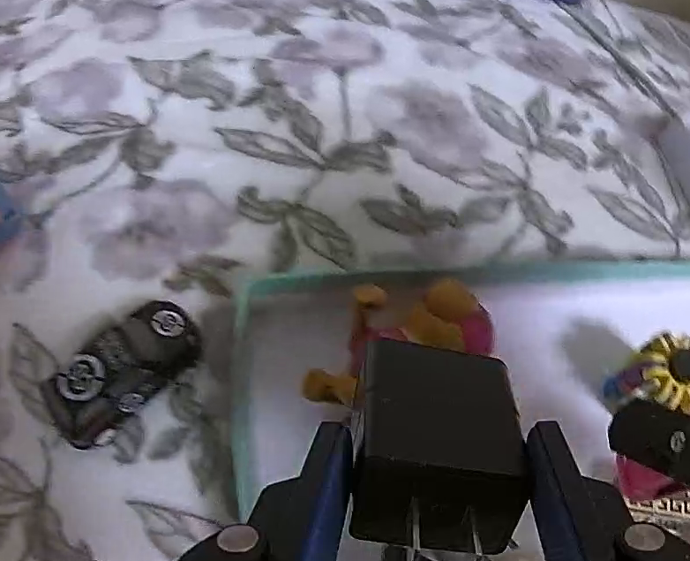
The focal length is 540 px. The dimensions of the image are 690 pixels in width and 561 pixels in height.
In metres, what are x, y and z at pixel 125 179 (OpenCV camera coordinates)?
(-0.115, -0.052, 0.262)

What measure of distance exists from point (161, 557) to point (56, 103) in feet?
0.806

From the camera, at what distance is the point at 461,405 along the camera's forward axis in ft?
0.389

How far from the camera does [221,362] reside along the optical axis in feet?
0.743

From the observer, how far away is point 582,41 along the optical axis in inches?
14.79

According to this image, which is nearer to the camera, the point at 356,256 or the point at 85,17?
the point at 356,256

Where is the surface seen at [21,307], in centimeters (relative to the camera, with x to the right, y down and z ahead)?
(-15.5, 1.1, 22.5)

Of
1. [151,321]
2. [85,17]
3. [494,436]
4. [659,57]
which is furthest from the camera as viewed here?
[659,57]

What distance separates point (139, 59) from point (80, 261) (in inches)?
5.51

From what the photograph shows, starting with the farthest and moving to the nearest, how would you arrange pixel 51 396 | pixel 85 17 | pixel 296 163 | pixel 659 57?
pixel 659 57, pixel 85 17, pixel 296 163, pixel 51 396

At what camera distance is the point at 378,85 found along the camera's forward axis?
0.312 metres

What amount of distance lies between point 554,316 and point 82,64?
317 millimetres

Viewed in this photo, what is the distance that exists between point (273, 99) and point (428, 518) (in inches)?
9.83

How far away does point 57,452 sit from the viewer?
0.199 m

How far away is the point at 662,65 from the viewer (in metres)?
0.382

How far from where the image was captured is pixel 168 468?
203mm

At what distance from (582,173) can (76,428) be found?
30.0cm

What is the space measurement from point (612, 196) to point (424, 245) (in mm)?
131

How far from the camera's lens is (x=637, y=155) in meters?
0.318

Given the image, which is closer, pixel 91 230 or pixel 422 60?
pixel 91 230

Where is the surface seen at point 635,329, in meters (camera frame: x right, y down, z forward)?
(0.151, 0.025, 0.253)

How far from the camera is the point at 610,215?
29.1 cm
